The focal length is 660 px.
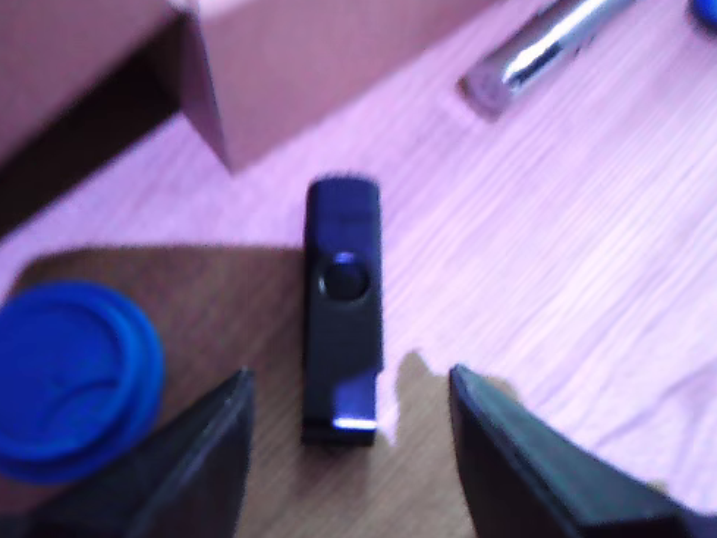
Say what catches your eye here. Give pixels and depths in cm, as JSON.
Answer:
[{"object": "USB drive", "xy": [342, 310], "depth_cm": 16.1}]

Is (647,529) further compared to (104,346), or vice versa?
(104,346)

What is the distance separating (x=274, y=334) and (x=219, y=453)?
64mm

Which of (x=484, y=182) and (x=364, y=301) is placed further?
(x=484, y=182)

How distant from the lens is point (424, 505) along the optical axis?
15.8 centimetres

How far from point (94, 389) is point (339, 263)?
67 mm

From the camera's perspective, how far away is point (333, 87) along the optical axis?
0.588 ft

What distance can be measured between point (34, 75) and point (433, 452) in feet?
0.388

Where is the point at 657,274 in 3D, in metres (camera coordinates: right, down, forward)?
(0.081, 0.001, 0.184)

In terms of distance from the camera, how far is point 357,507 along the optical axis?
156mm

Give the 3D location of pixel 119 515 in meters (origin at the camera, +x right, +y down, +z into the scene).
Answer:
(-0.029, 0.030, 0.080)

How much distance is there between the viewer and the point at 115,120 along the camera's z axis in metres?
0.186

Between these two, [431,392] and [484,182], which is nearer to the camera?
[431,392]

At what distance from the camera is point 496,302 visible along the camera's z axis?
0.177 meters

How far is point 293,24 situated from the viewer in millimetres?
143

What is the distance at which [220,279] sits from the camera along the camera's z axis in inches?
6.80

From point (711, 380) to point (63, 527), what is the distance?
16.3 centimetres

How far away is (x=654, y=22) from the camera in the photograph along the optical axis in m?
0.216
